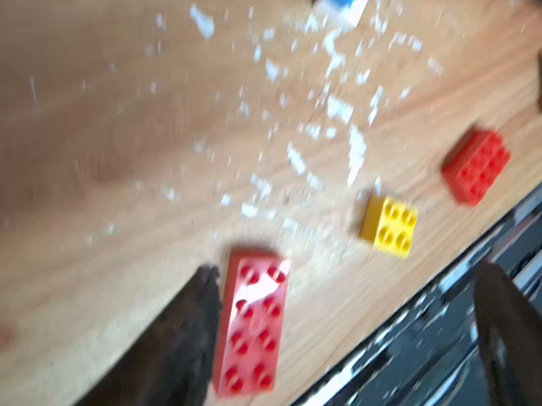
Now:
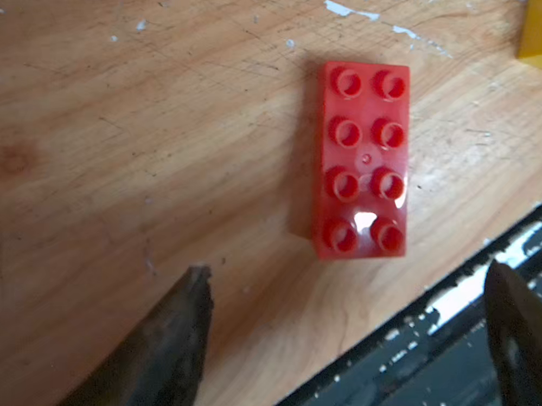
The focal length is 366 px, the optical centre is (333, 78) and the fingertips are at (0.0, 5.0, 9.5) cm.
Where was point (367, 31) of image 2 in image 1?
[267, 225]
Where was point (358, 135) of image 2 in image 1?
[253, 311]
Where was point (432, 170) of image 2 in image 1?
[298, 322]
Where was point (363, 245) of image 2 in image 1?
[247, 386]
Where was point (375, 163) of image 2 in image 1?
[261, 328]
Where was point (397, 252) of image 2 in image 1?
[269, 388]
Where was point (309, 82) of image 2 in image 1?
[224, 263]
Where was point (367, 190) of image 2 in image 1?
[254, 347]
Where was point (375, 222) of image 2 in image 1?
[257, 369]
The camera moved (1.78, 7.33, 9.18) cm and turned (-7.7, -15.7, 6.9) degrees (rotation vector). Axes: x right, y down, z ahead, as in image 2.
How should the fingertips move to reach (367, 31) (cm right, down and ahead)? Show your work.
Same point in image 1: (267, 225)
Lens distortion: small, but non-square pixels can throw off triangulation
Depth ≈ 14.9 cm
Right of the camera = (x - centre x) · depth / focal length = (367 - 333) · 14.9 / 366 = 1.4 cm
Down from the camera = (y - centre y) · depth / focal length = (31 - 78) · 14.9 / 366 = -1.9 cm
From the fingertips = (right, down, depth) - fingertips = (1.4, -1.9, 14.9) - (0.0, 5.0, 9.5) = (1.4, -6.9, 5.4) cm
Between the fingers? no
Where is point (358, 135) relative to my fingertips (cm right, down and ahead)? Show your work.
Same point in image 1: (253, 311)
Lens distortion: small, but non-square pixels can throw off triangulation
Depth ≈ 12.2 cm
Right of the camera = (x - centre x) · depth / focal length = (358 - 333) · 12.2 / 366 = 0.8 cm
Down from the camera = (y - centre y) · depth / focal length = (135 - 78) · 12.2 / 366 = 1.9 cm
From the fingertips = (right, down, depth) - fingertips = (0.8, 1.9, 12.2) - (0.0, 5.0, 9.5) = (0.8, -3.1, 2.7) cm
Between the fingers? no
